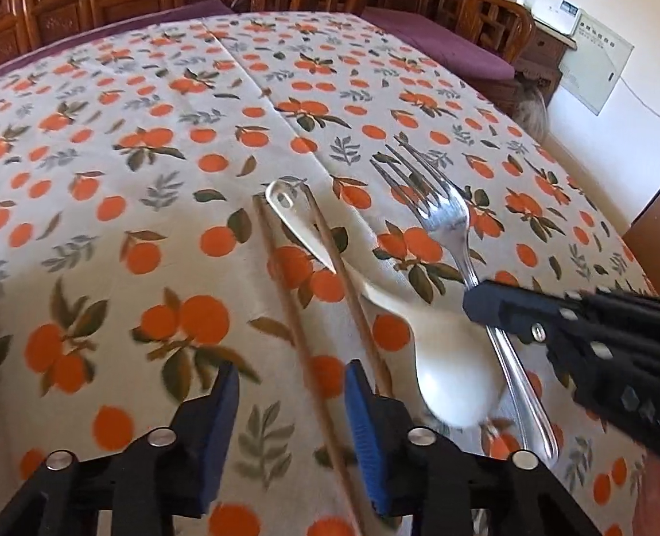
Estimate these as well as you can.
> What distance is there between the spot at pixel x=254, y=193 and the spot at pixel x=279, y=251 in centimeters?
4.9
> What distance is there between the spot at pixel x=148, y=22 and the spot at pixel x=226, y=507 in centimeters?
109.2
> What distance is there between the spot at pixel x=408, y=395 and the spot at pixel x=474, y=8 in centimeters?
140.1
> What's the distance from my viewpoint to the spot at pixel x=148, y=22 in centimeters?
71.5
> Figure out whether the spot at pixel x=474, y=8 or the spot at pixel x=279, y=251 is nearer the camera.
spot at pixel x=279, y=251
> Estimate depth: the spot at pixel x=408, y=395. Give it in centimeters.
15.9
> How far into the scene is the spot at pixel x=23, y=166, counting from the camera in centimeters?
20.1
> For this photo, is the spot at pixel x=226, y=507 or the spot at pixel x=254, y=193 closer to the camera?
spot at pixel x=226, y=507
